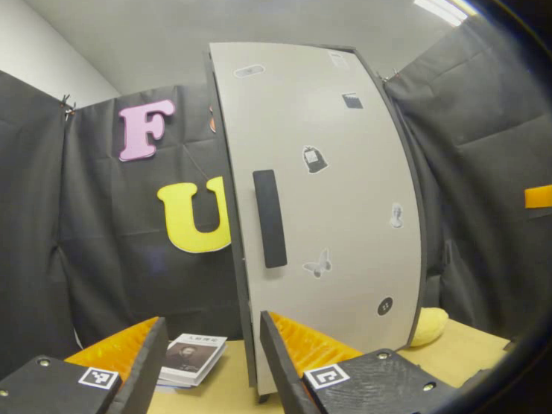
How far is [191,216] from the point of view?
2.954 ft

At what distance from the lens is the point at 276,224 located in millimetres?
378

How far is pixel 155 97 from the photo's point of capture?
0.978 metres

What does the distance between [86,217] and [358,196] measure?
1036 millimetres

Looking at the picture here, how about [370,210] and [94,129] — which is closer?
[370,210]

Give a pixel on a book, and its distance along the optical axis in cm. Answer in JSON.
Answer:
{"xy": [192, 358], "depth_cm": 52.2}

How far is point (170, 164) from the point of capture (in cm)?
93.0

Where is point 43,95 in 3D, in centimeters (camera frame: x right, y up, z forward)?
(-110.9, 66.3, 62.7)

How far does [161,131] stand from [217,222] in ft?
1.790

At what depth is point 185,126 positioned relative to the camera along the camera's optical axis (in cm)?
96.9

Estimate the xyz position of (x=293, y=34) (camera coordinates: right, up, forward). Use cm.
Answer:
(32.8, 190.0, 178.2)

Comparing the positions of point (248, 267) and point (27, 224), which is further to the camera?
point (27, 224)

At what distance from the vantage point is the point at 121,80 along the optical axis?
1.889 metres

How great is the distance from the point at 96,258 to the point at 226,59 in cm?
99.0

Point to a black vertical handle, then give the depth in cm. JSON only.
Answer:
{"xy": [270, 218], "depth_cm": 37.7}

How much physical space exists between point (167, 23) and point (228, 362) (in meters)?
2.626

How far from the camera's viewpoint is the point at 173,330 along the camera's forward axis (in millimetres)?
849

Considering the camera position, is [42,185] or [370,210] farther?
[42,185]

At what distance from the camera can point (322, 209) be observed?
0.414 m
